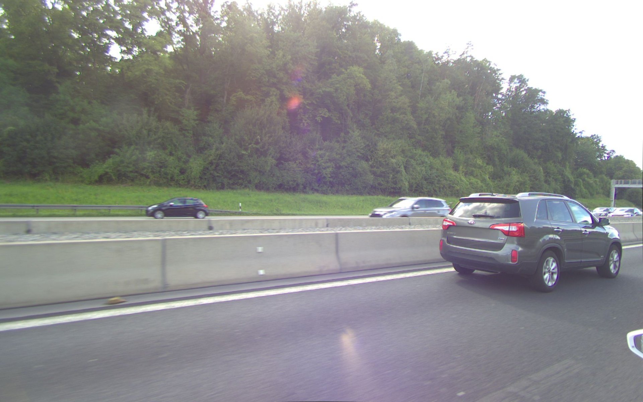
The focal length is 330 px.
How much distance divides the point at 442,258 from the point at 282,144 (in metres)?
44.6

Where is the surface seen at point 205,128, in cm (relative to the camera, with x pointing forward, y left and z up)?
(4377, 1575, 960)

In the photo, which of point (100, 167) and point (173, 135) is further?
point (173, 135)

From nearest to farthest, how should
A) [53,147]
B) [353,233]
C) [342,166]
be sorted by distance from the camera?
1. [353,233]
2. [53,147]
3. [342,166]

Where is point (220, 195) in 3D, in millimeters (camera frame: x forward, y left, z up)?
(34857, 10887, 780)

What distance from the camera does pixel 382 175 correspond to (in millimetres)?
55601

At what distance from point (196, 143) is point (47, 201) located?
2577 centimetres

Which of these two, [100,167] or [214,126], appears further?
[214,126]

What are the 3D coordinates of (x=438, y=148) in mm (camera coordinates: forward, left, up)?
(74847, -25921, 12009)

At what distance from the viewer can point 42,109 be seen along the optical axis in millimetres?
37276

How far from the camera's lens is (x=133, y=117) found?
38.5 meters

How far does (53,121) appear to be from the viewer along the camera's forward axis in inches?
1317

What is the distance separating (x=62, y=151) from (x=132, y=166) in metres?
6.39

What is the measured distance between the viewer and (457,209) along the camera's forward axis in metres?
4.73

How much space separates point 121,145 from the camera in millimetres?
36774

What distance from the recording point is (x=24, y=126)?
3169 cm

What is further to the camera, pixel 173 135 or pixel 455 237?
pixel 173 135

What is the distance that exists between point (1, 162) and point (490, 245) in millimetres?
43291

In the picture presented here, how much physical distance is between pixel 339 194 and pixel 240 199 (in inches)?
635

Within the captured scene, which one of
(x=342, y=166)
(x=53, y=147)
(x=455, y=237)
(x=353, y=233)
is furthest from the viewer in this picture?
(x=342, y=166)

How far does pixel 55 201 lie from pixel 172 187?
41.0 feet

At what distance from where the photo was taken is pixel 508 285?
6.05 meters

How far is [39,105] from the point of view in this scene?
3656 centimetres
